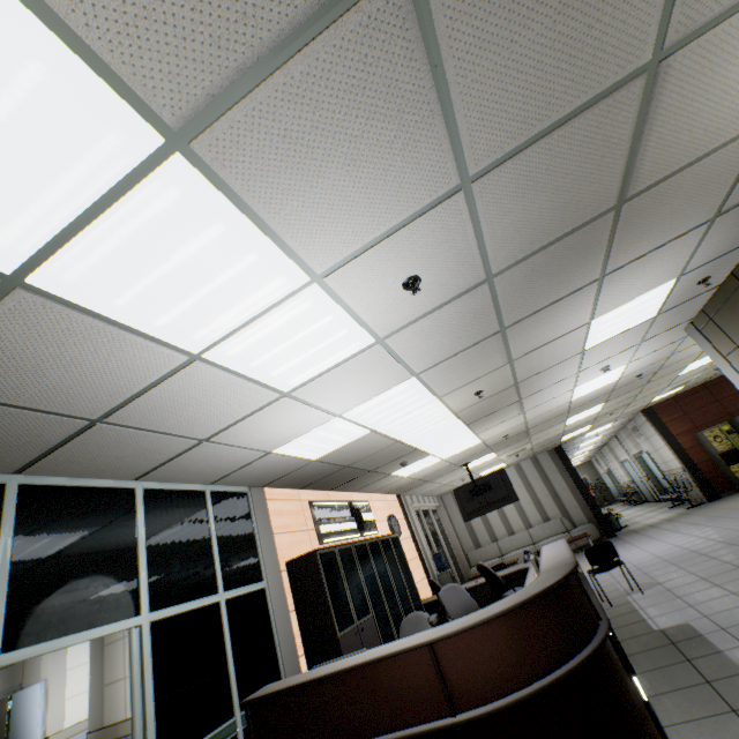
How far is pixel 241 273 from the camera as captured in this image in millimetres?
2029

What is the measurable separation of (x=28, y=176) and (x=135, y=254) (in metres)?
0.45

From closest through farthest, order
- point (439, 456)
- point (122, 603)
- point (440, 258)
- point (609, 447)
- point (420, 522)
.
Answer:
point (440, 258) → point (122, 603) → point (439, 456) → point (420, 522) → point (609, 447)

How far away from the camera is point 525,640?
8.02ft

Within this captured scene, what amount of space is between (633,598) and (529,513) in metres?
8.13

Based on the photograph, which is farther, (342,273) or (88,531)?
(88,531)

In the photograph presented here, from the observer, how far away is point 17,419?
95.5 inches

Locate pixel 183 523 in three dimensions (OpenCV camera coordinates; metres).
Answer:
(-2.10, 1.73, 4.15)

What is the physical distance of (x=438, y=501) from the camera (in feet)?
47.2

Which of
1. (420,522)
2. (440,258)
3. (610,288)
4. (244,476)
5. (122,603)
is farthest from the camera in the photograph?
(420,522)

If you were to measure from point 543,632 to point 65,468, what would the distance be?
3935 millimetres

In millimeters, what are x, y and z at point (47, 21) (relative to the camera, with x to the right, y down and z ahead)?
(-919, -995, 1056)

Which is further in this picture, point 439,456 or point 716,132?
point 439,456

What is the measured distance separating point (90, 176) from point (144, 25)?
56cm

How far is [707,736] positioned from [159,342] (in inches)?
178

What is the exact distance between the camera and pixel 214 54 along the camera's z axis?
1227mm

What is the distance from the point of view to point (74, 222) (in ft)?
5.03

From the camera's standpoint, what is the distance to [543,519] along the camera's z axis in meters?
13.3

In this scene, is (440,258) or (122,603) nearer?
(440,258)

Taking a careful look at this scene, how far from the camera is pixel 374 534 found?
8.06 metres

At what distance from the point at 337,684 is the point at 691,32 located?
14.1 feet

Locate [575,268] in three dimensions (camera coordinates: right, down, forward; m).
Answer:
(1.79, -0.88, 3.21)

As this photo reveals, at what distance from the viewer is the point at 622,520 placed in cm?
1559
